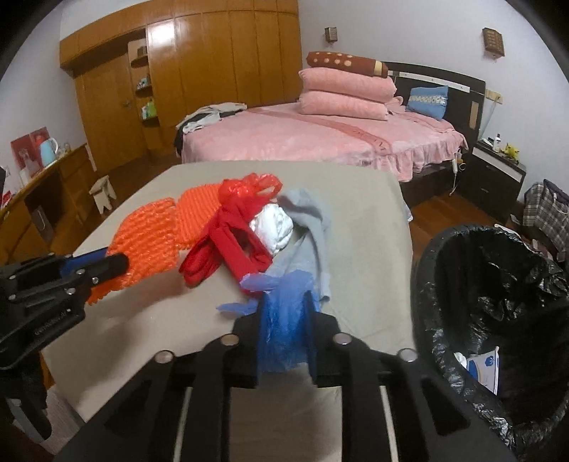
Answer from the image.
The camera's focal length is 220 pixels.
**Question:** Camera distance of pixel <259, 118>? [inches]
**Answer:** 50.0

**Question:** Of the black-lined trash bin near <426, 255> and the red plastic bag near <248, 188>, which lies nearer to the camera?
**Answer:** black-lined trash bin

**Question:** Would you say pixel <253, 226> lies more than 5 inches from where the camera is?
**Answer:** Yes.

**Question:** Camera distance of the crumpled blue plastic bag near <284, 331>? [inches]
**Answer:** 4.0

